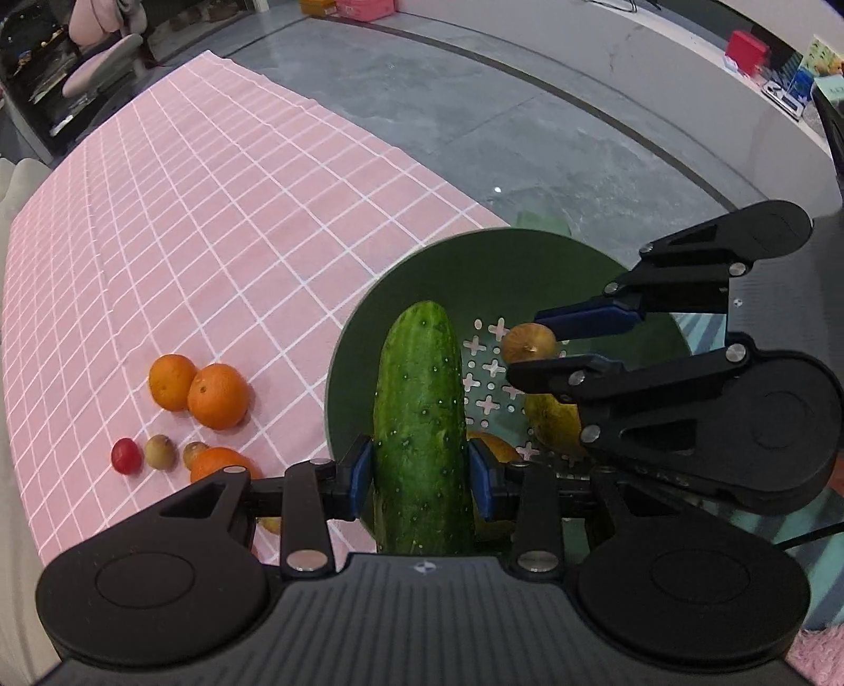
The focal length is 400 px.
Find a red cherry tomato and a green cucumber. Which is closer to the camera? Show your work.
Red cherry tomato: at (127, 458), depth ≈ 24.1 cm
Green cucumber: at (423, 496), depth ≈ 12.7 cm
Comparison: 12.7 < 24.1
Closer to the camera: green cucumber
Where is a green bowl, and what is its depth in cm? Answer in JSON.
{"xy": [490, 279], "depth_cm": 24.0}
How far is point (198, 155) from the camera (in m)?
0.401
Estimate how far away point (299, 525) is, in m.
0.073
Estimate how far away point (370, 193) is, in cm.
33.8
